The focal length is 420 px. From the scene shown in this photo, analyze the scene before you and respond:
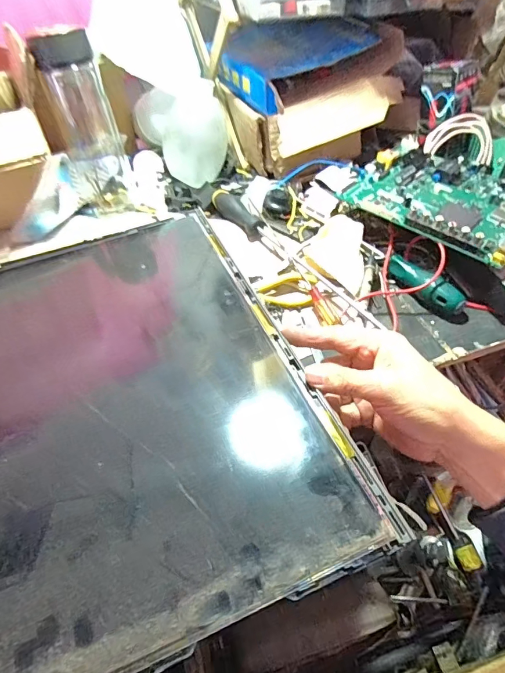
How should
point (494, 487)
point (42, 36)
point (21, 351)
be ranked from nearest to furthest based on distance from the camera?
point (494, 487), point (42, 36), point (21, 351)

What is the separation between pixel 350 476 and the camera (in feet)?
0.934

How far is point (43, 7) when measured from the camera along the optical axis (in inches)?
24.72

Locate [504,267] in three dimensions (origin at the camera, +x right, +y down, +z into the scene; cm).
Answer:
(24.9, -6.9, 41.3)

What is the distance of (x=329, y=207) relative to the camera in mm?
497

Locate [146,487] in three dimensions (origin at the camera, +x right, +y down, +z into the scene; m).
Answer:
(-0.073, 0.104, 0.288)

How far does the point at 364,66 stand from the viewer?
0.583m

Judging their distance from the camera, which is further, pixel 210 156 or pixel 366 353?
pixel 210 156

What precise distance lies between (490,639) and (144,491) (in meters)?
0.313

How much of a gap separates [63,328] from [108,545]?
0.764 metres

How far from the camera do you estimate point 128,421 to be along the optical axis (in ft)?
1.065

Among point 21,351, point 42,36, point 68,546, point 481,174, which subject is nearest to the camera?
point 68,546

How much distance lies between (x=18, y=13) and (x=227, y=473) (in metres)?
0.726

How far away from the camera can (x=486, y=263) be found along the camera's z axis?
416mm

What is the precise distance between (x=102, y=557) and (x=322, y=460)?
0.154m

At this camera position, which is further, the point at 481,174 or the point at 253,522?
the point at 481,174

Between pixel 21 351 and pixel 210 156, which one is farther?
pixel 21 351

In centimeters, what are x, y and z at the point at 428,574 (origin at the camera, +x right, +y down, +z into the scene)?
(18.6, 25.2, 44.3)

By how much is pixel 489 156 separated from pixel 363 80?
0.197m

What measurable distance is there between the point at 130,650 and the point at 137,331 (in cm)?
93.5

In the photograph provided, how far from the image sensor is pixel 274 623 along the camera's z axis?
1.285 ft

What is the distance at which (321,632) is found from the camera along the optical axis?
0.394 m

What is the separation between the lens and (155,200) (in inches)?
24.03
